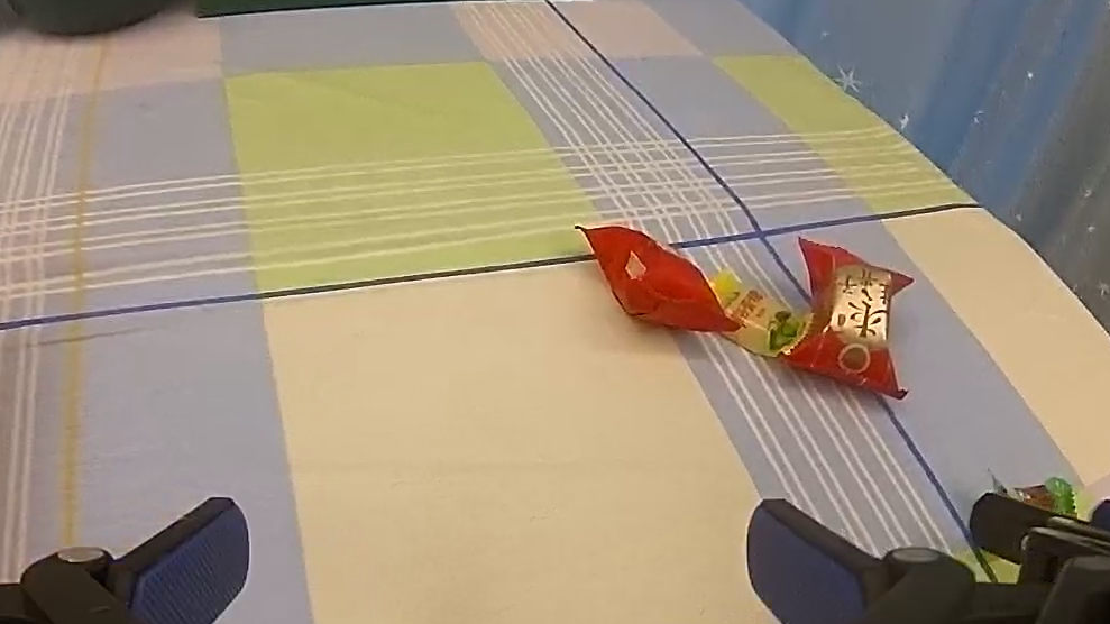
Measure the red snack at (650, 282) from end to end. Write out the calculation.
True size ~ 6.3 cm
Edge pixels: (591, 246), (730, 331)
Apparent size = sqrt((730 - 591)**2 + (331 - 246)**2) = 163 px
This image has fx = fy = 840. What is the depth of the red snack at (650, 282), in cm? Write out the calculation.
Distance from the camera = focal length * true size / apparent size = 840 * 6.3 / 163 = 32.5 cm
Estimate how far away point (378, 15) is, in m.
0.500
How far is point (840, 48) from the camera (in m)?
0.794
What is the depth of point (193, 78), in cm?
42.0
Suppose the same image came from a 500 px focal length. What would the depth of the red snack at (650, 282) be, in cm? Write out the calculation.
Distance from the camera = focal length * true size / apparent size = 500 * 6.3 / 163 = 19.3 cm
